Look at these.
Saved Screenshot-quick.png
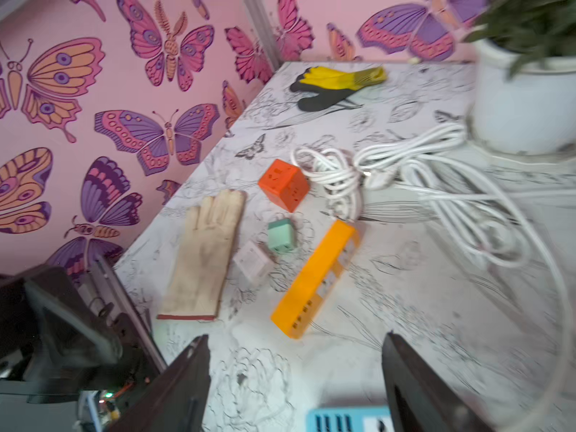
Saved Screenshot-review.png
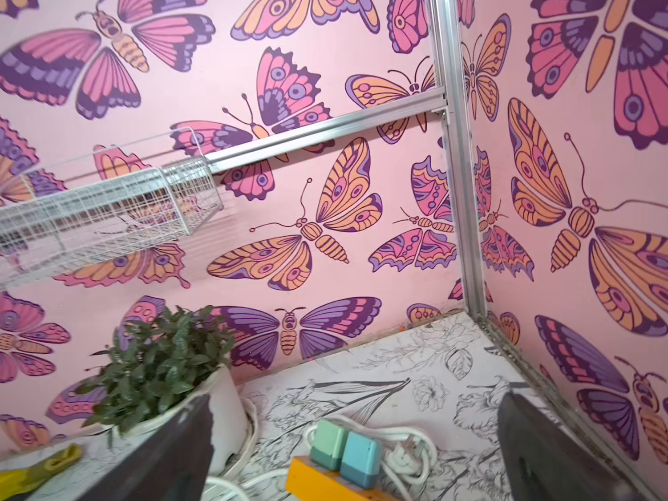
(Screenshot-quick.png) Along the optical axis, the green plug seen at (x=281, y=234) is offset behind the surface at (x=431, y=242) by 7.8 cm.
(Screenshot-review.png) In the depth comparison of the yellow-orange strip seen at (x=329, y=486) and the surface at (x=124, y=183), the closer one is the yellow-orange strip seen at (x=329, y=486).
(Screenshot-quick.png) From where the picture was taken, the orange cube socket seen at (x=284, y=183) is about 40.9 cm away.
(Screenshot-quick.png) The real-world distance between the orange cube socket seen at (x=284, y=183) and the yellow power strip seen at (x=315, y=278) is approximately 16.2 cm.
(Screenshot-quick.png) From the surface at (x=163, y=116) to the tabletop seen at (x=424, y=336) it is 69.2 cm.
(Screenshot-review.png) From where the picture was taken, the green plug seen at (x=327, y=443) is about 39.7 cm away.
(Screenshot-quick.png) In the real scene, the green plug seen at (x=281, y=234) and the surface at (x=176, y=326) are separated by 24.0 cm, point to point.
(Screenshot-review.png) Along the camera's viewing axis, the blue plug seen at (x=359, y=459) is 36.7 cm out.
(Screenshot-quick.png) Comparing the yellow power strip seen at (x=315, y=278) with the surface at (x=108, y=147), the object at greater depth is the surface at (x=108, y=147).
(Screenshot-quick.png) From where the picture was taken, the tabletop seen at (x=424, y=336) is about 28.0 cm away.
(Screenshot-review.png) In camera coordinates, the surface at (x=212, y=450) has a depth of 10.5 cm.
